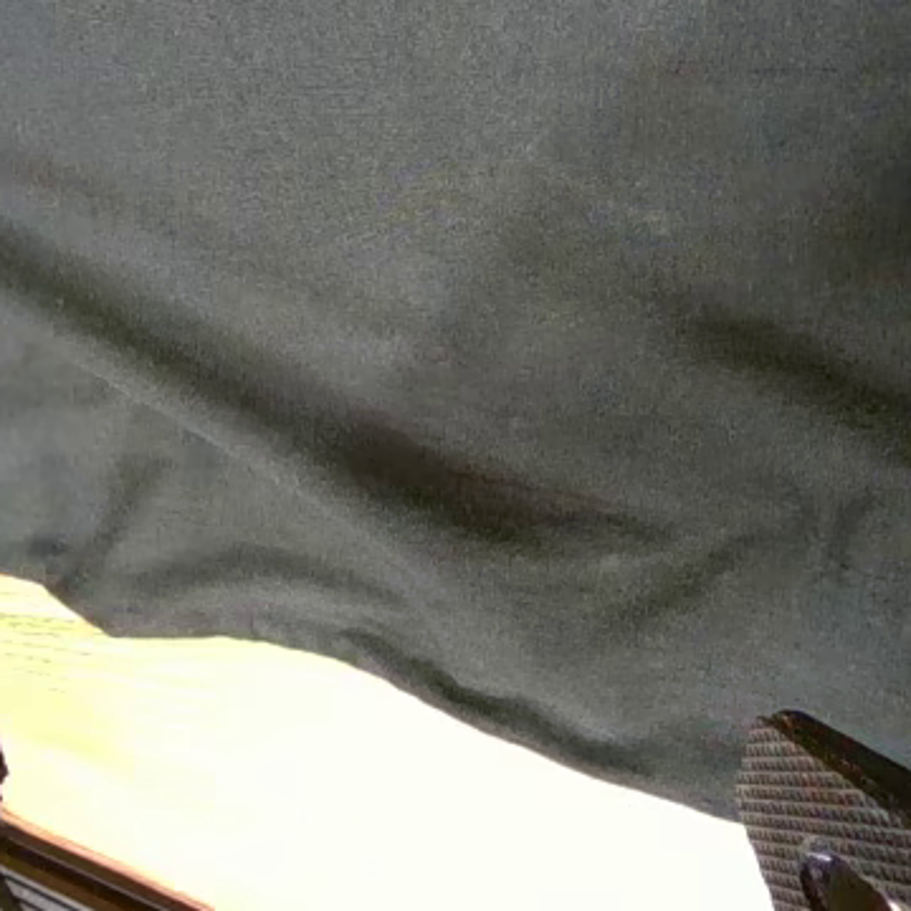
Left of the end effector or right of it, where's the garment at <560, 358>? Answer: right
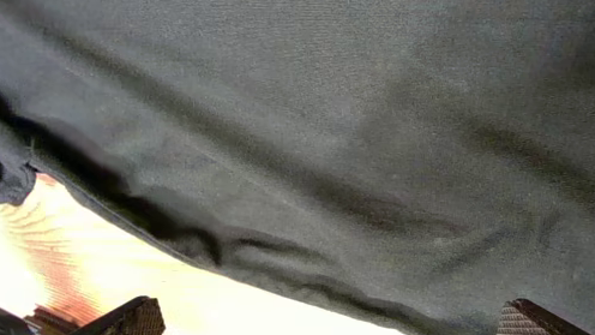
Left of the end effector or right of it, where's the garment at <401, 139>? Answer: right
